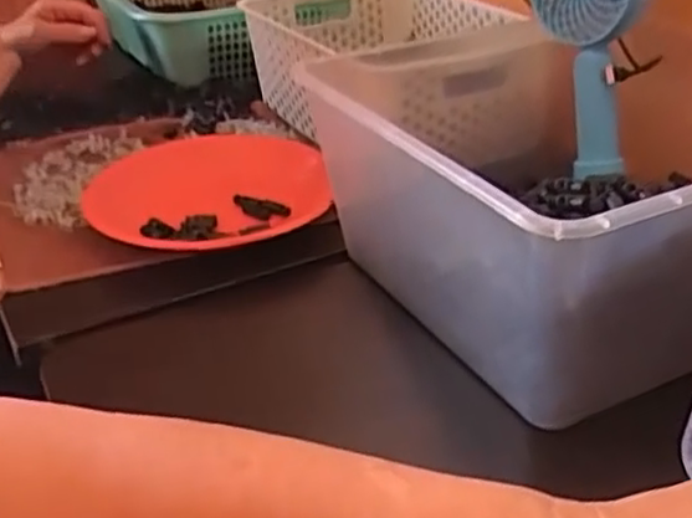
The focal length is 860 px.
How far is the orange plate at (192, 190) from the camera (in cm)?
69.2
